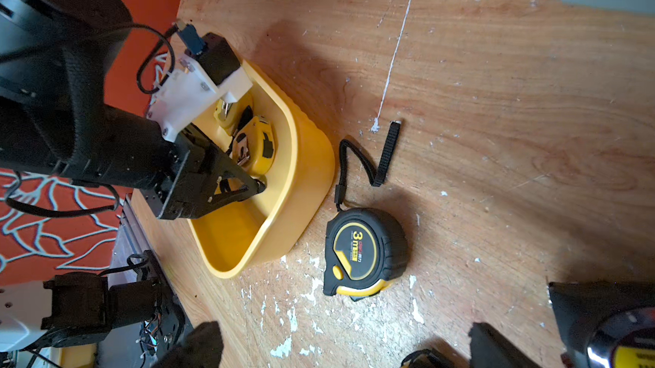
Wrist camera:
Is the black tape measure at 368,255 still farther away than 120 millimeters along the line the tool tip is pointing? Write 1 for yes and 0 for no.
=> 0
Is the gripper lined up with the black tape measure at 368,255 to within 10 millimeters? Write 1 for yes and 0 for no.
=> 0
